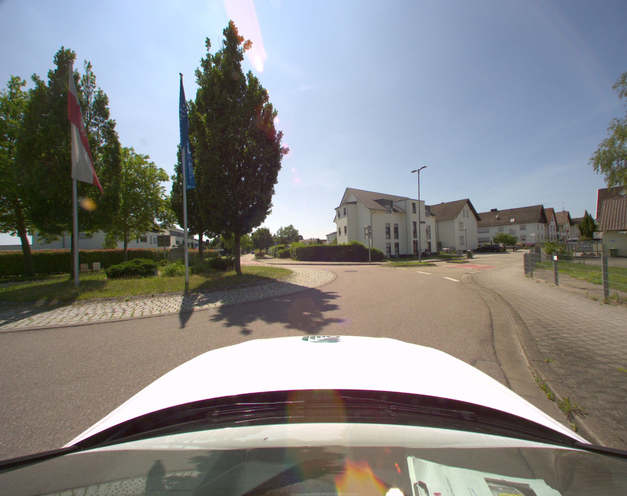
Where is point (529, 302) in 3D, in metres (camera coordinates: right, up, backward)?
(5.23, -1.37, -5.79)

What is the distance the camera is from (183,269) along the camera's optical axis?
1065cm

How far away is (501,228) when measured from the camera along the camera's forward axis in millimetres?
67022

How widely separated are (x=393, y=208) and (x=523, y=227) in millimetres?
52560

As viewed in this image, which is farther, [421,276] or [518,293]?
[421,276]

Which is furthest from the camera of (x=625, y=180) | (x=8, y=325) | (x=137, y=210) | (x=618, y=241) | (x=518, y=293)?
(x=618, y=241)

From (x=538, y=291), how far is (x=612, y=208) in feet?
110

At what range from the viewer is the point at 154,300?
22.1 ft

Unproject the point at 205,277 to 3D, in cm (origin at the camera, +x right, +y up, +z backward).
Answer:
(-474, -130, -987)

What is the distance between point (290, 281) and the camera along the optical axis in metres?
9.90

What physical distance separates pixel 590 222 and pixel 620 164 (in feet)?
120

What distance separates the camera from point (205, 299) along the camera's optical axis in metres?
6.69

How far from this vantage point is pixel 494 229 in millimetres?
68243

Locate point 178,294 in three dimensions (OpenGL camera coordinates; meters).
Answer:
(-4.38, -1.48, -7.38)

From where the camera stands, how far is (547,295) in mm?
6583

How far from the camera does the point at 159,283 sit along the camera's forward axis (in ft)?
28.0

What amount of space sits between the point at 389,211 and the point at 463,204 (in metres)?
22.7

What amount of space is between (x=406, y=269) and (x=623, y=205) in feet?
101

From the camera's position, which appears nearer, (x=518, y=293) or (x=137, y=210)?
(x=518, y=293)

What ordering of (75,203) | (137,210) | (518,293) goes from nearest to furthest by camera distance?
(518,293) → (75,203) → (137,210)

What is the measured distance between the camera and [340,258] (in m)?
27.7

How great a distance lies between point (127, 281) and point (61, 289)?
176cm

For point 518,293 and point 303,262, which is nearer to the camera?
point 518,293
